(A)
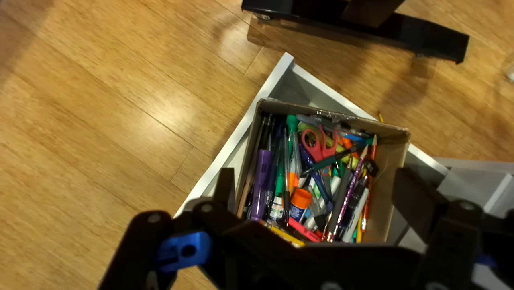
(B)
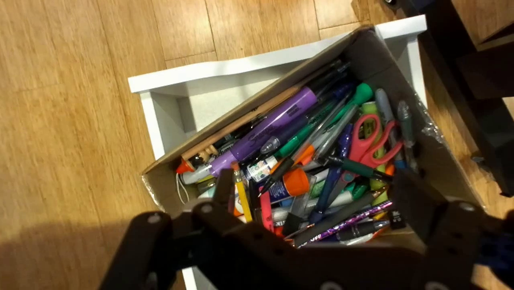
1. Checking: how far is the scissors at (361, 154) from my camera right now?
29.5 cm
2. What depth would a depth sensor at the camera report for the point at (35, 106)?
78.4 cm
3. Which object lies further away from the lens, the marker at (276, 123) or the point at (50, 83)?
the point at (50, 83)
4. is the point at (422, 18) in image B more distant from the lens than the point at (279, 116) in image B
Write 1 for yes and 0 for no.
1
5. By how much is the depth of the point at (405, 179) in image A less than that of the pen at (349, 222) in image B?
15.4 cm
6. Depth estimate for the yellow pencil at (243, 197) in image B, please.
28.9 cm
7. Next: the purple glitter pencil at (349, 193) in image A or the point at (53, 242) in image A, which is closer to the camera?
the purple glitter pencil at (349, 193) in image A
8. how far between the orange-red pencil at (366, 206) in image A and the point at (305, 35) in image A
66.4 cm
